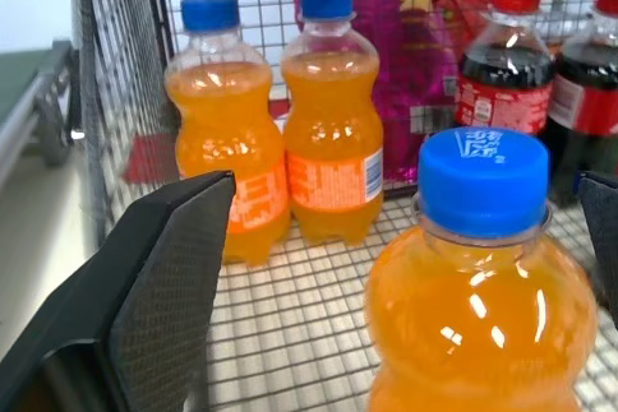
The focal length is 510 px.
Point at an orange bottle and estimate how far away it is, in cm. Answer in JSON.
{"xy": [482, 311], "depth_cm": 11.2}
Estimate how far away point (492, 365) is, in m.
0.110
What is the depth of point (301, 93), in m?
0.289
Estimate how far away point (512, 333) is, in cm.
11.1
